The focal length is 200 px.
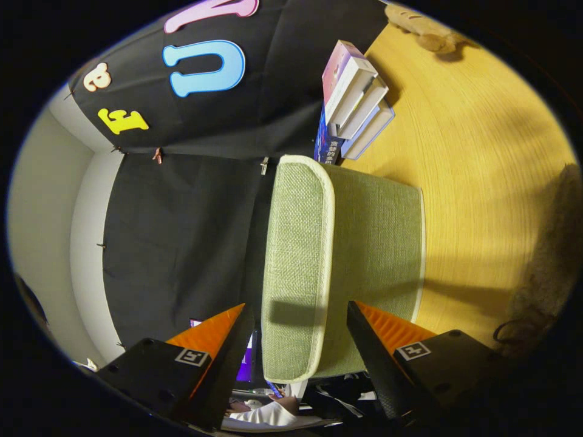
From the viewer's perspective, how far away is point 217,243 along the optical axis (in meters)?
1.033

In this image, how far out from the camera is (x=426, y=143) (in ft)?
0.666

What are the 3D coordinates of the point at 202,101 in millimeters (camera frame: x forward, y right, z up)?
(652, -389, 584)

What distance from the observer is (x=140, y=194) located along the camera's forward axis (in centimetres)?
109.4

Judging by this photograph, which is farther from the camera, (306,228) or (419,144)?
(419,144)

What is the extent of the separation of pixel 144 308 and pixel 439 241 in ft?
4.998

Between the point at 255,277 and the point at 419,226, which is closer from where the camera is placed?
the point at 419,226

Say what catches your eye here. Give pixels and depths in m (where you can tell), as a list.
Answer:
- yellow wood worktop (483,181)
- storage box (331,255)
- lid (297,267): 0.160 m

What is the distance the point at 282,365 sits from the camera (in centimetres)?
14.6

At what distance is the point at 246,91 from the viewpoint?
24.00 inches

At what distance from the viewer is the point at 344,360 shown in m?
0.166

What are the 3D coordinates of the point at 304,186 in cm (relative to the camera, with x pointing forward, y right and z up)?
(16.9, 1.1, 3.2)

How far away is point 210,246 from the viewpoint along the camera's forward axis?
1032 millimetres

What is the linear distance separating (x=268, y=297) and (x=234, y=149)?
1.118 metres

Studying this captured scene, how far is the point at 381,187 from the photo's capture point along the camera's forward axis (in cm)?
20.7

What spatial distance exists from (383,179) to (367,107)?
0.571ft

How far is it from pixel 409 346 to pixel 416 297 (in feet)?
0.567

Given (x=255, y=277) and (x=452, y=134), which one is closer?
(x=452, y=134)
